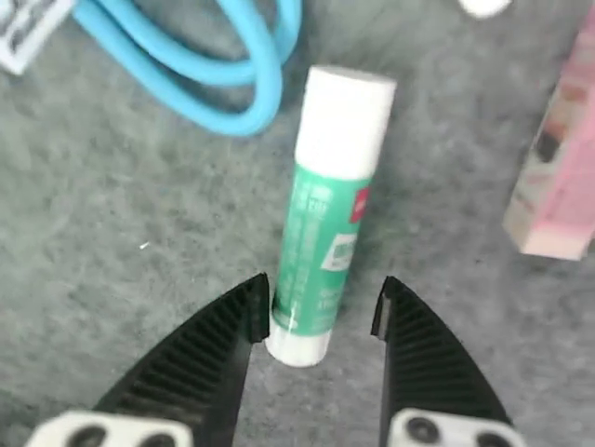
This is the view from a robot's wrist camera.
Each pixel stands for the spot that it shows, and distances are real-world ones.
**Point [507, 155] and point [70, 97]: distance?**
11.9 centimetres

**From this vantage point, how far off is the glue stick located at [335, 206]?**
10.4 centimetres

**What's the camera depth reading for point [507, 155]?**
11.4 centimetres

